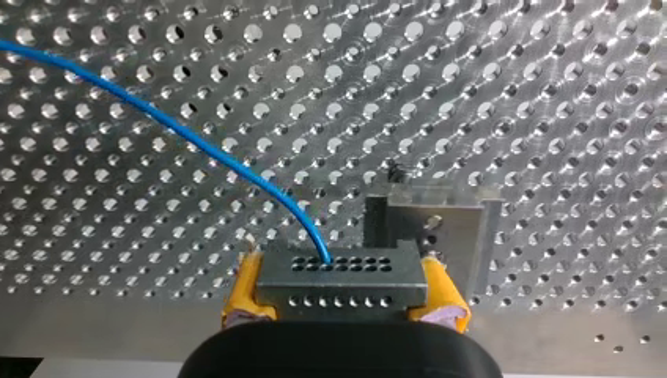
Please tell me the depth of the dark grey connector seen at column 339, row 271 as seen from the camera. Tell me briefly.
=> About 4.6 in.
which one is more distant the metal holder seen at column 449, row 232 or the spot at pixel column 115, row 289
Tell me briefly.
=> Looks like the spot at pixel column 115, row 289.
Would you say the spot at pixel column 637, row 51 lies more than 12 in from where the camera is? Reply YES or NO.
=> NO
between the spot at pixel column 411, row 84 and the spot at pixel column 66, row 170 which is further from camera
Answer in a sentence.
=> The spot at pixel column 66, row 170 lies farther out.
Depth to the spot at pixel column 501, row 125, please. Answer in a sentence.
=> The depth is 10.1 in.
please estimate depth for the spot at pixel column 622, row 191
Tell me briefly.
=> Around 10.6 in.
